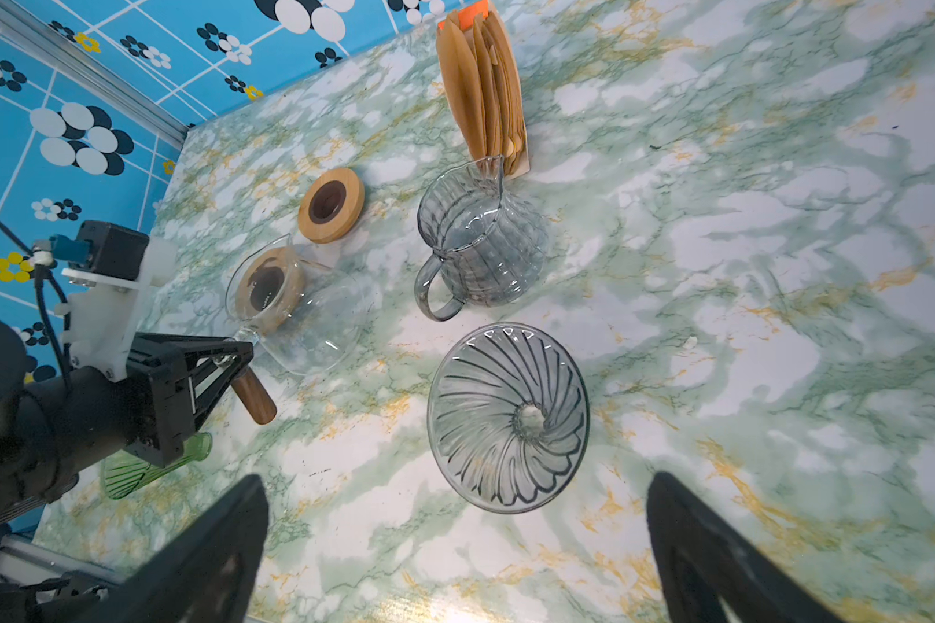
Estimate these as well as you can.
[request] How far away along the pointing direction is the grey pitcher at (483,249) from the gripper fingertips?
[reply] Around 22 centimeters
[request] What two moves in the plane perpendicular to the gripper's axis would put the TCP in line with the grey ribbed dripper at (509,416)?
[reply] Right: 4 centimeters and down: 15 centimeters
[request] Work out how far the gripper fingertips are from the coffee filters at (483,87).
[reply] Around 35 centimeters
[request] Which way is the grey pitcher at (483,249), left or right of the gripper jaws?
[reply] Right
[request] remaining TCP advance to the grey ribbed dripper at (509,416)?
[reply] Around 16 centimeters
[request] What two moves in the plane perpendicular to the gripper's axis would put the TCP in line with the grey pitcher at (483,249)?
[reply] Right: 2 centimeters and down: 3 centimeters
